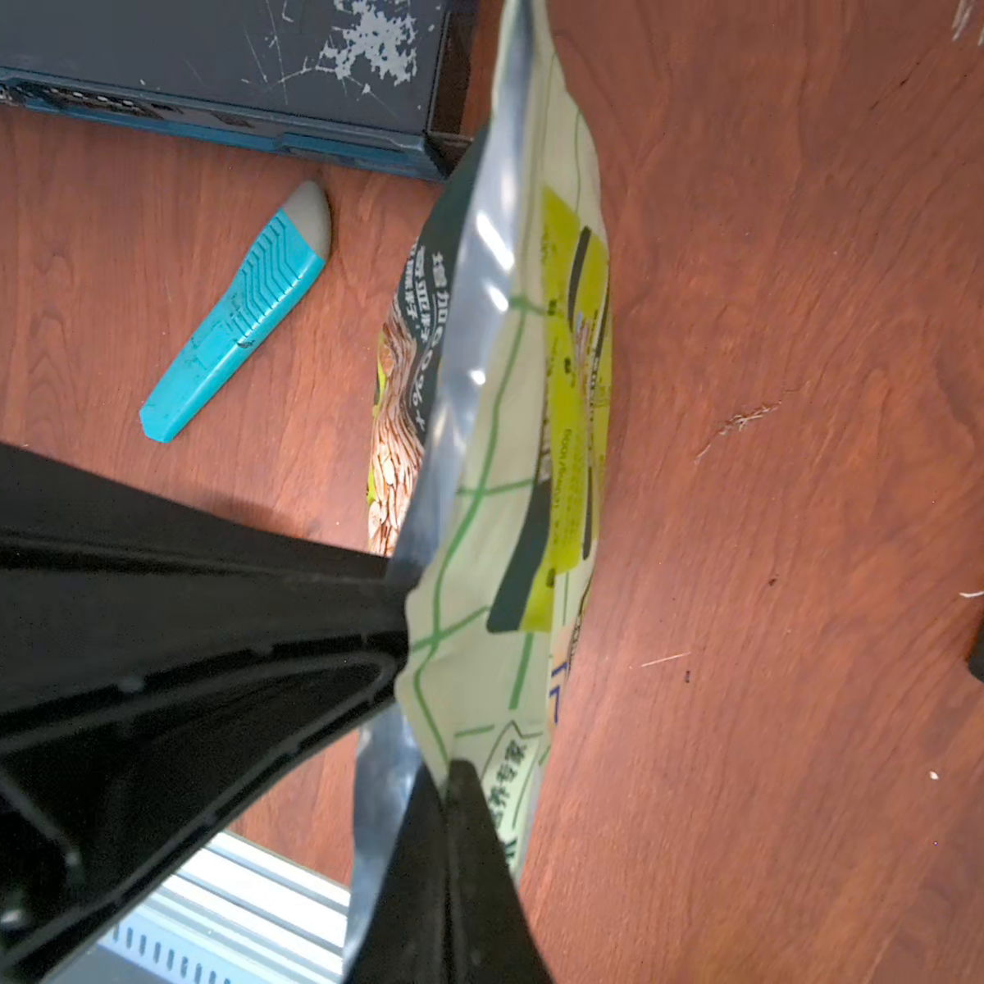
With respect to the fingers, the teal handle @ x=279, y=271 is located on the left.
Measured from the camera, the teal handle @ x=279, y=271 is 274 mm away.
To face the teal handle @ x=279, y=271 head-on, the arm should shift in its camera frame up.
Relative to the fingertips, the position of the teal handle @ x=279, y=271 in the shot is higher.
